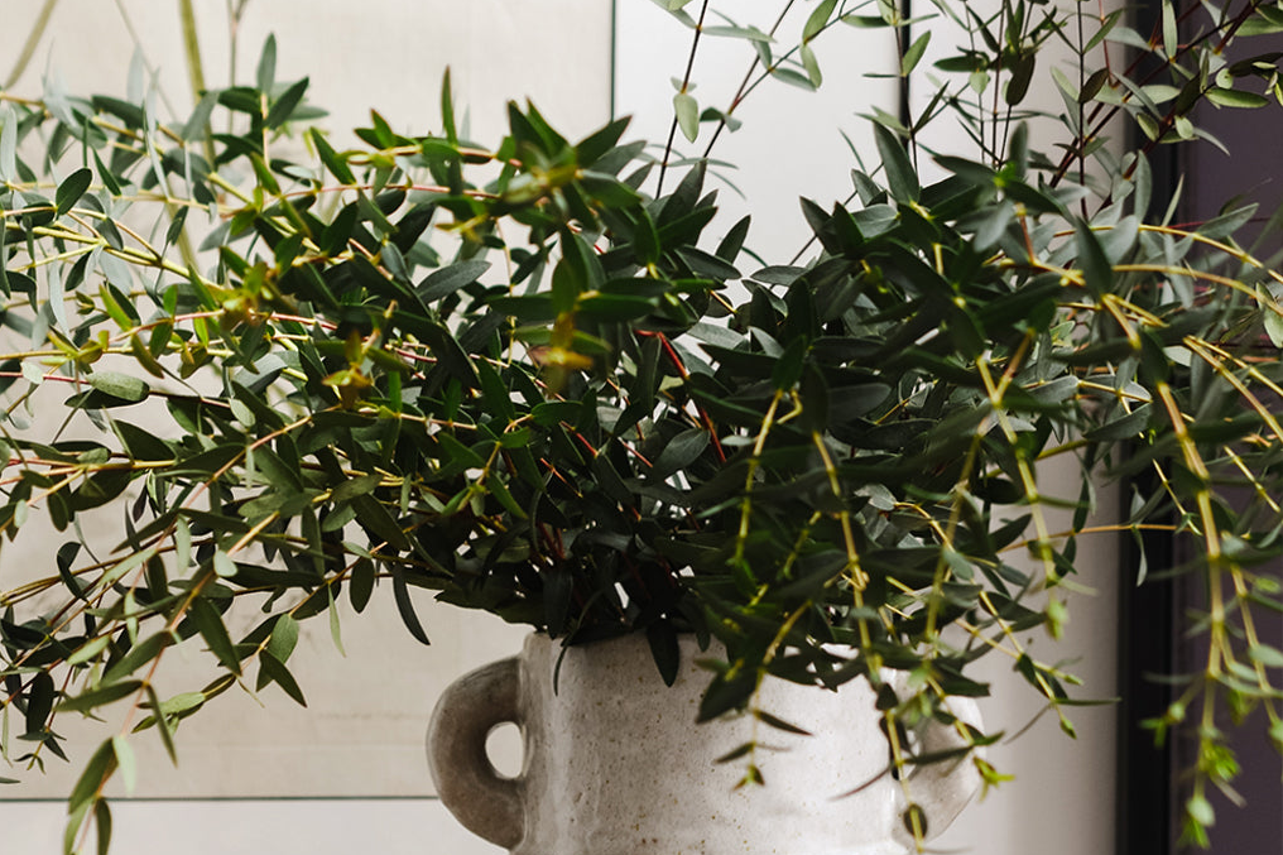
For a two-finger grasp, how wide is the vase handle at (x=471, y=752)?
Approx. 0.030 metres
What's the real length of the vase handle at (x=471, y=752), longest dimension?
Approx. 0.052 metres
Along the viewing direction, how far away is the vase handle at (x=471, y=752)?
Approx. 0.775 metres
